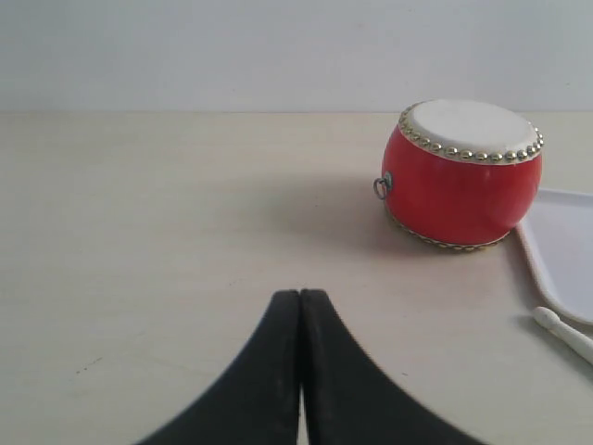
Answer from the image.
Along the line the hand is pointing, how far ahead of the fingertips does the red drum lie in cm? -> 25.5
How far apart are the fingertips and the tray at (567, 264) in cm? -> 37.7
Is the gripper more to the left than the red drum is? Reply YES or NO. -> YES
